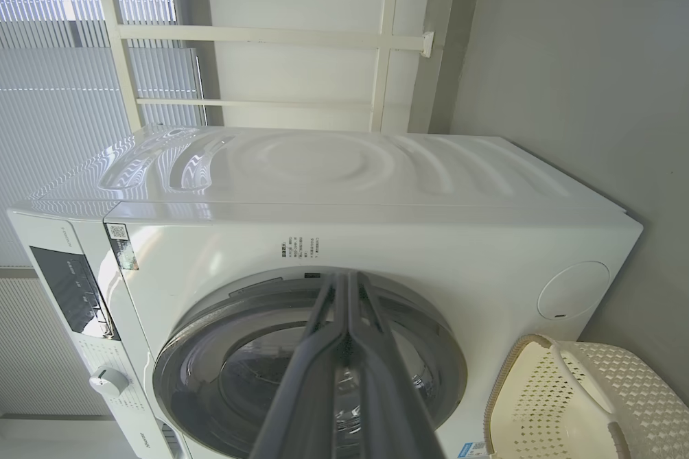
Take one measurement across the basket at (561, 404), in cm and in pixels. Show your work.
True span ~ 26.6 cm
Endpoints: (488, 404), (685, 404)
Span in pixels = 685 - 488 = 197 px
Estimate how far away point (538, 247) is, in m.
0.423
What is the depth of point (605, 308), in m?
0.501
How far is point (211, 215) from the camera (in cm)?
40.3
